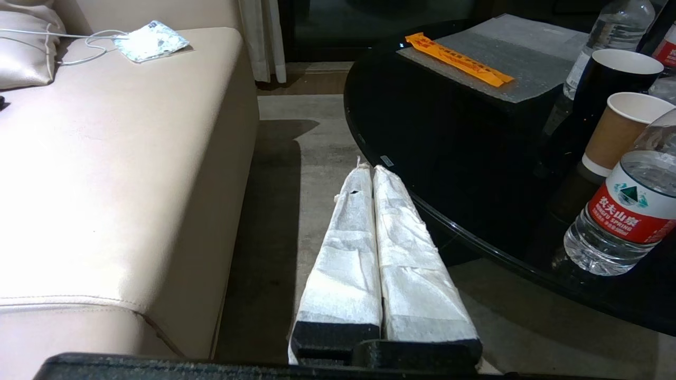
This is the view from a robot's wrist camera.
Query: Pick the nearer of pixel (308, 252) and pixel (106, 240).
(A) pixel (106, 240)
(B) pixel (308, 252)
Result: (A) pixel (106, 240)
Query: Distance between pixel (472, 59) and pixel (567, 211) please
(A) 17.3 inches
(B) 10.2 inches
Result: (A) 17.3 inches
Query: From where this photo was taken, how far away is pixel (531, 226)?
(A) 4.3 inches
(B) 2.2 inches
(C) 16.2 inches
(D) 8.4 inches
Result: (C) 16.2 inches
Query: Give me the depth of pixel (567, 211).
(A) 28.3 inches
(B) 17.0 inches
(C) 47.2 inches
Result: (B) 17.0 inches
Query: Between pixel (472, 59) and pixel (556, 22), what's closest to the camera?
(A) pixel (472, 59)
(B) pixel (556, 22)
Result: (A) pixel (472, 59)
Query: Distance of pixel (531, 199) from the lens?
(A) 33.9 inches
(B) 17.6 inches
Result: (B) 17.6 inches
Query: Pixel (531, 199) to pixel (106, 240), how far?
(A) 4.4 inches
(B) 2.0 inches
(C) 9.6 inches
(D) 21.0 inches
Result: (D) 21.0 inches
